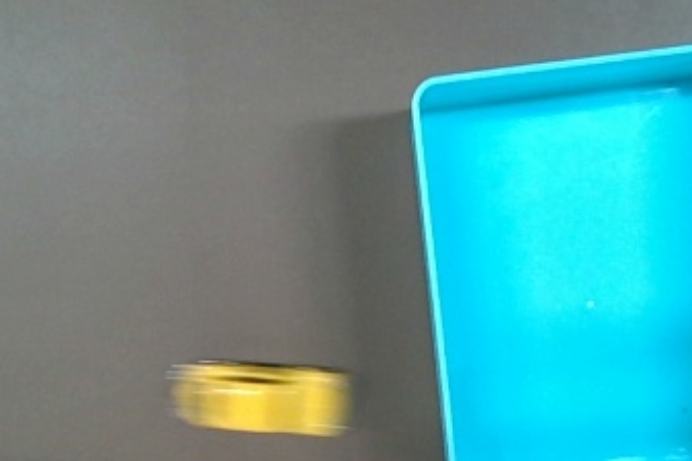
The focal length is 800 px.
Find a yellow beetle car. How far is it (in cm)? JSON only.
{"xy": [230, 396], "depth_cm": 56.0}
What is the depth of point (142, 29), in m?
0.524
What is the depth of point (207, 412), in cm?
56.6
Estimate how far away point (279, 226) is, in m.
0.550
